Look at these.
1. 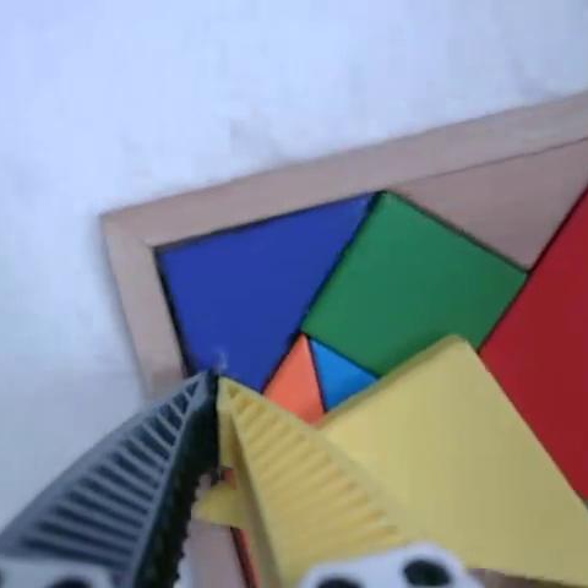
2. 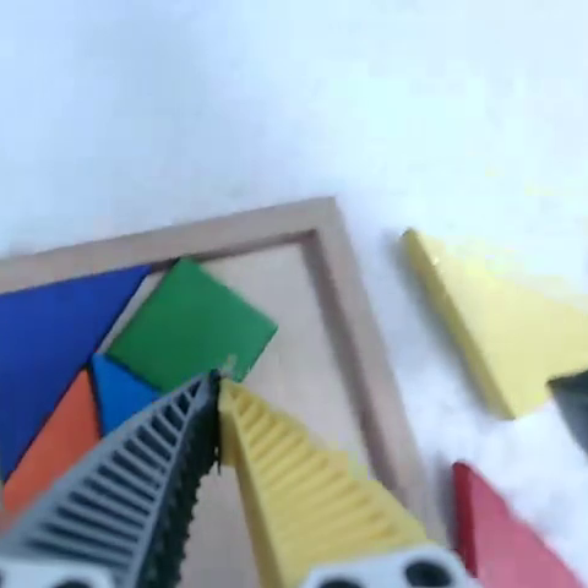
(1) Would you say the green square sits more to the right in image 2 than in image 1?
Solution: No.
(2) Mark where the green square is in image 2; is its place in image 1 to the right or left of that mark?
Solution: Right.
